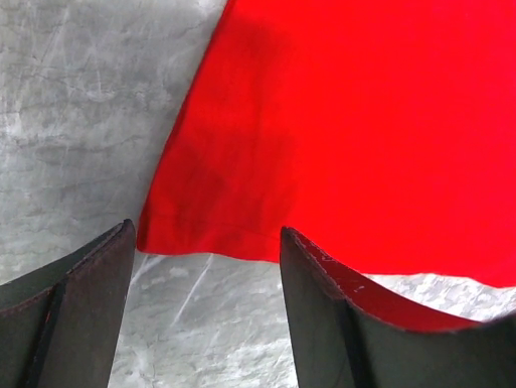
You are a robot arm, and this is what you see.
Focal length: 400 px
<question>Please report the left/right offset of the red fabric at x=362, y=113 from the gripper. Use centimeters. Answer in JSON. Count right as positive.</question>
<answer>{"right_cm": 7}</answer>
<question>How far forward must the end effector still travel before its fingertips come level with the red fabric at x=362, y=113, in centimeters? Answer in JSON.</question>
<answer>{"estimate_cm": 6}</answer>
